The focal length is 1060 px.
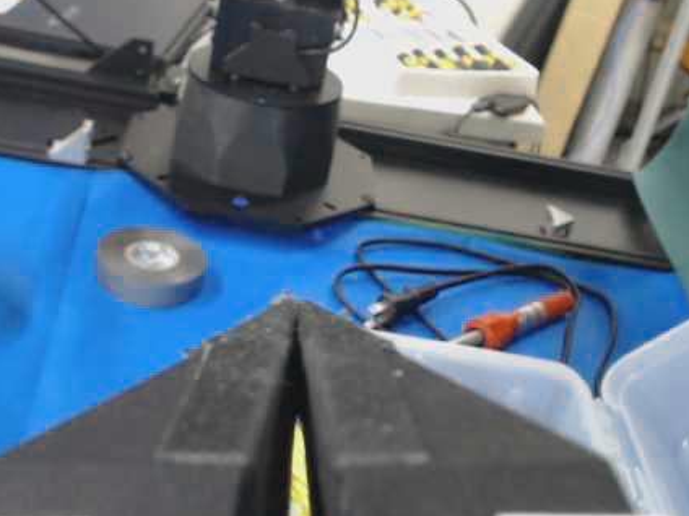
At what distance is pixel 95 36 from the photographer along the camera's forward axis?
1.037 m

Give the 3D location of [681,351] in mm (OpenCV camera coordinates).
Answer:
(172, 48, 547)

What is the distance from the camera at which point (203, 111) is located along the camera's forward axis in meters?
0.753

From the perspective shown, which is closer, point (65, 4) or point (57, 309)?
point (57, 309)

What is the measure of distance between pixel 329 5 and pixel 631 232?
0.338 m

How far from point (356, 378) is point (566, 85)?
9.191ft

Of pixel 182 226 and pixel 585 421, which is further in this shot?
pixel 182 226

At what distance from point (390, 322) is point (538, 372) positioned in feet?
0.505

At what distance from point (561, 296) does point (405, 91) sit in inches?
19.60

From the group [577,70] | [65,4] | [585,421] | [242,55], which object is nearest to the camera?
[585,421]

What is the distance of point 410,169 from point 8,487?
2.731 ft

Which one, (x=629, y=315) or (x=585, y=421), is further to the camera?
(x=629, y=315)

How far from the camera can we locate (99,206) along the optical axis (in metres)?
0.743

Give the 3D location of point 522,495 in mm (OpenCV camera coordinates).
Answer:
(14, 19, 86)

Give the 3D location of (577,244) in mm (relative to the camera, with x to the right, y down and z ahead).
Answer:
(183, -11, 841)

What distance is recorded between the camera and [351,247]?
2.517ft

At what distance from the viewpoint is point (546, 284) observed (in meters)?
0.780

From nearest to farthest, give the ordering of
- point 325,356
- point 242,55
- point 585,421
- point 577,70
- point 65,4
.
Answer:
point 325,356 < point 585,421 < point 242,55 < point 65,4 < point 577,70

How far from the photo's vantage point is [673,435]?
1.783 feet

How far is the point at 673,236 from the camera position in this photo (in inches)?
33.92

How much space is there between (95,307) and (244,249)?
0.433 feet

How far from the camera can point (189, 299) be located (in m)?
0.662

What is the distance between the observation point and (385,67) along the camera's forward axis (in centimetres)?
118.5
